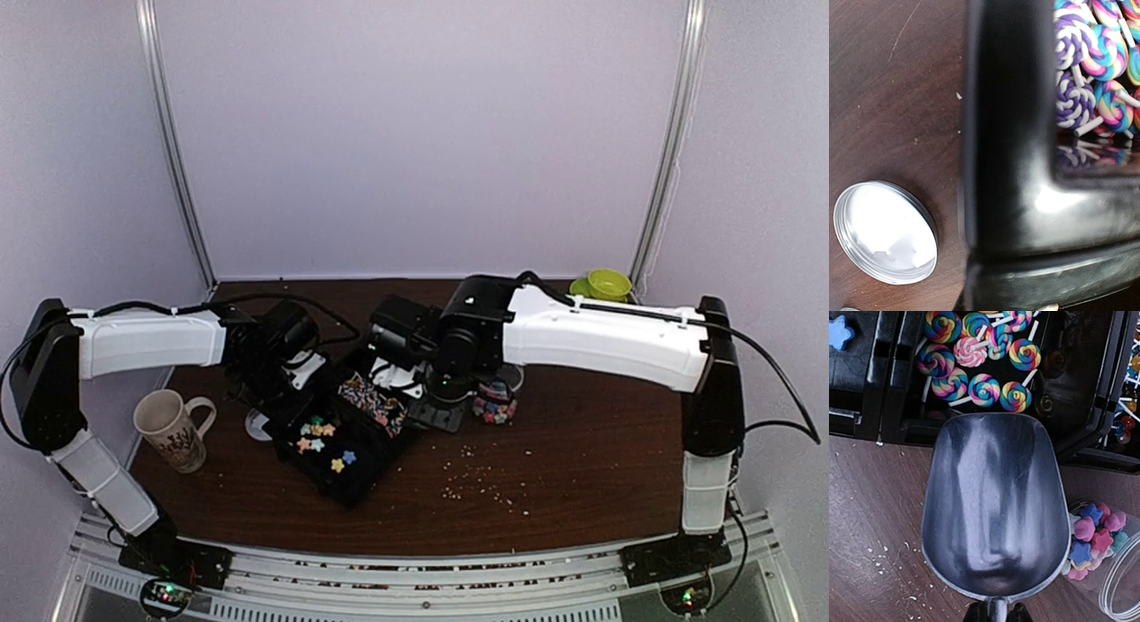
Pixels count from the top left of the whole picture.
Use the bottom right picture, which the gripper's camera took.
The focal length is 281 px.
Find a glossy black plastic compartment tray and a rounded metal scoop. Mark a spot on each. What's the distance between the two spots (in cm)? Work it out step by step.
Glossy black plastic compartment tray: at (894, 359), depth: about 11.5 cm
Rounded metal scoop: at (994, 507), depth: about 11.5 cm
Gap in the image plane: about 7.9 cm
Depth gap = 11.5 - 11.5 = 0.0 cm
Total distance = sqrt(gap in the image plane^2 + depth gap^2) = sqrt(7.9^2 + 0.0^2) = 7.9 cm
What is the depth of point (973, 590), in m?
0.09
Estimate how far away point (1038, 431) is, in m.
0.14
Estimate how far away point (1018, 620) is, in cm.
7.6
